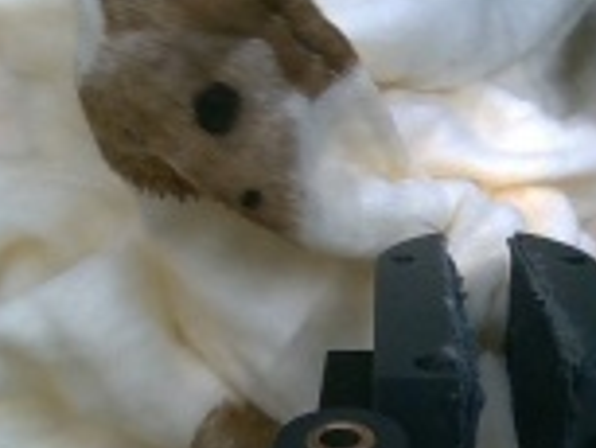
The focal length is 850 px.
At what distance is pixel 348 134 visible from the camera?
91 mm

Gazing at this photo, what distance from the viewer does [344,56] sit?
0.286 ft

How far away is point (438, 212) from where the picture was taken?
9.8cm

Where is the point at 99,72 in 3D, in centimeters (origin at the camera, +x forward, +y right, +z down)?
(8.5, -1.9, -1.5)

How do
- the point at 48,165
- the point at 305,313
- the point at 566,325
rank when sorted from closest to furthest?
the point at 566,325 → the point at 305,313 → the point at 48,165

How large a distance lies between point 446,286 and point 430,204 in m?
0.016

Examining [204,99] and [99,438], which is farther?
[99,438]

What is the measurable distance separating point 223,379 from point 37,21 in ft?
0.187

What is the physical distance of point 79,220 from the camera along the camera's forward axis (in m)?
0.131

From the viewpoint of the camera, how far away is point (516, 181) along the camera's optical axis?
0.374ft

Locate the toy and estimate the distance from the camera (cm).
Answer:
(223, 177), 8.8 cm

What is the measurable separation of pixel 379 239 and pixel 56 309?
0.145ft

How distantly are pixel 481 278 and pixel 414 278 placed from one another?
0.048 ft

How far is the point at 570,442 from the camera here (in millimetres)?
70

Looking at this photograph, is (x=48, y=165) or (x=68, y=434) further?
(x=48, y=165)

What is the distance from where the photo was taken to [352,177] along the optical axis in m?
0.093

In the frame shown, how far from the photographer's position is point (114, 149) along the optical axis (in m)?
0.089

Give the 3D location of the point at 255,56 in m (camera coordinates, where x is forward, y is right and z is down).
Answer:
(0.085, -0.004, -0.016)
